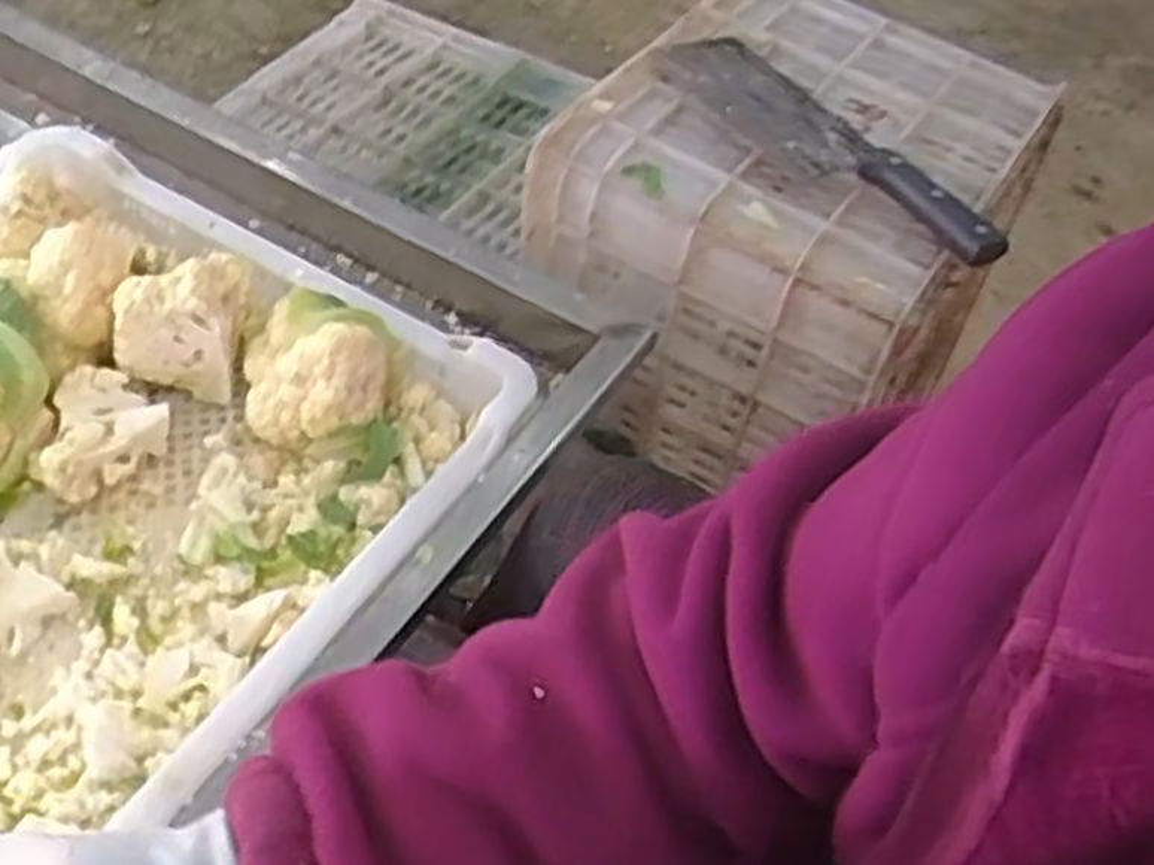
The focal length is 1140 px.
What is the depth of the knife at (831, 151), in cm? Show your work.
Edges: (673, 44), (986, 264)
Actual span across the view ≈ 26.2 cm
Apparent span = sqrt((986 - 673)^2 + (264 - 44)^2) = 383 px
Depth = focal length * actual span / apparent span = 1140 * 26.2 / 383 = 78.0 cm
